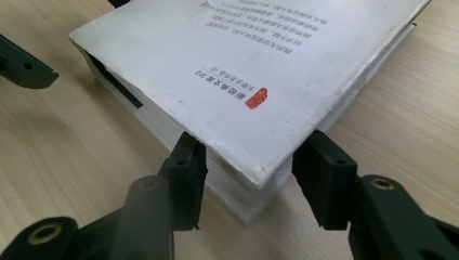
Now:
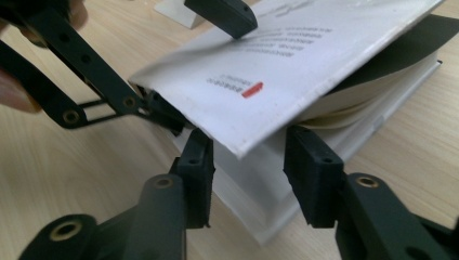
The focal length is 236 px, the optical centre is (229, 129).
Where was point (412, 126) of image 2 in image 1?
[388, 91]
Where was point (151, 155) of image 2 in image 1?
[101, 117]
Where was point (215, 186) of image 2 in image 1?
hidden
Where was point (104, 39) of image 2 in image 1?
out of view
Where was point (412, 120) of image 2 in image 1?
[388, 86]
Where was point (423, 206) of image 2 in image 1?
[395, 171]
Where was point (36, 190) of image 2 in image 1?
out of view
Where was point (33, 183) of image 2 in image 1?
out of view
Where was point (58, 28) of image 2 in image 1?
out of view
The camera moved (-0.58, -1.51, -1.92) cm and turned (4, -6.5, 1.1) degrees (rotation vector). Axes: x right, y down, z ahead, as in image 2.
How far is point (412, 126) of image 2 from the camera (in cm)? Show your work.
Same point in image 1: (388, 91)
Lens distortion: small
Without the rotation = (388, 91) rotated by (-4, 6.5, -1.1) degrees = (428, 102)
Disparity in y = 102 - 126 = -24 px
Pixels from centre = 102 - 129 = -27 px
Depth = (focal length * move down - pixels from centre * move ahead) / disparity = (236 * (-1.51) - (-27) * (-1.92)) / (-24) = (-356.36 - 51.84) / (-24) = -408.2 / (-24) = 17.0 cm
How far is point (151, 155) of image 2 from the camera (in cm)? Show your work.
Same point in image 1: (101, 117)
Lens distortion: small
Without the rotation = (101, 117) rotated by (-4, 6.5, -1.1) degrees = (134, 136)
Disparity in y = 136 - 155 = -19 px
Pixels from centre = 136 - 129 = 7 px
Depth = (focal length * move down - pixels from centre * move ahead) / disparity = (236 * (-1.51) - 7 * (-1.92)) / (-19) = (-356.36 - (-13.44)) / (-19) = -342.92 / (-19) = 18.0 cm
